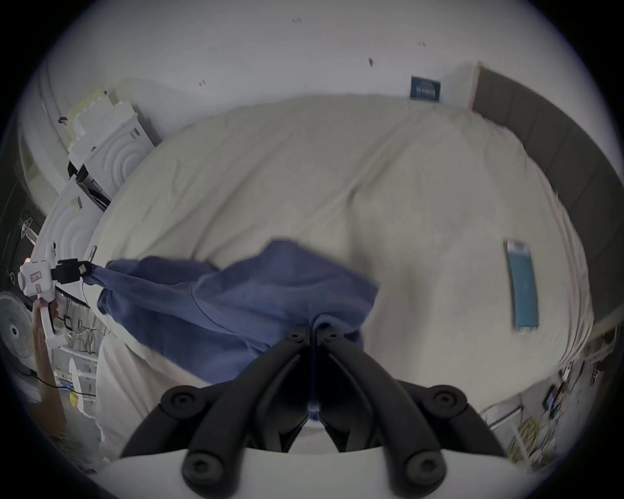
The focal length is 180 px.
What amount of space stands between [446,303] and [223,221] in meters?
0.37

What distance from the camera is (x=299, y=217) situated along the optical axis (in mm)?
284

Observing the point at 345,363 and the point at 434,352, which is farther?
the point at 434,352

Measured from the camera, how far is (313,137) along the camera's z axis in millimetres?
402

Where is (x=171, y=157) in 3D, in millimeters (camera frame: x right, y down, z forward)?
(-590, -386, 562)

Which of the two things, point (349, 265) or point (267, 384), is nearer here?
point (267, 384)

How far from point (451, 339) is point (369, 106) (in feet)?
2.31

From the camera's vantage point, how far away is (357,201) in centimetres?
28.0

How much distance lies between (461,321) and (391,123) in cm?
50.5

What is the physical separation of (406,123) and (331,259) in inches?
18.43

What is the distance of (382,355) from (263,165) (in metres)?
0.41

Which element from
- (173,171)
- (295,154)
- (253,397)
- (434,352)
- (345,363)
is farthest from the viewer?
(173,171)

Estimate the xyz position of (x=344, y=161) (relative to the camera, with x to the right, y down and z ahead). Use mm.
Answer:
(64, -175, 334)

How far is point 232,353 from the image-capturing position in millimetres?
183

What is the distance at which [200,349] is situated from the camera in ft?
0.62

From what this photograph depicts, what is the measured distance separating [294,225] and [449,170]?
0.34 metres

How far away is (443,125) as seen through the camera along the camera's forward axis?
38.4cm

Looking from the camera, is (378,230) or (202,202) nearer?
(378,230)

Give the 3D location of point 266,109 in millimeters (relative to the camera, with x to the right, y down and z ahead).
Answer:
(-195, -601, 627)

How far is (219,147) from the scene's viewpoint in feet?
1.57

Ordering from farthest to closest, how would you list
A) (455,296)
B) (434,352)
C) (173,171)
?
(173,171), (455,296), (434,352)

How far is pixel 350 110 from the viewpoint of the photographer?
48.7cm

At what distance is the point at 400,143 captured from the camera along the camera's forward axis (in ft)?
1.13
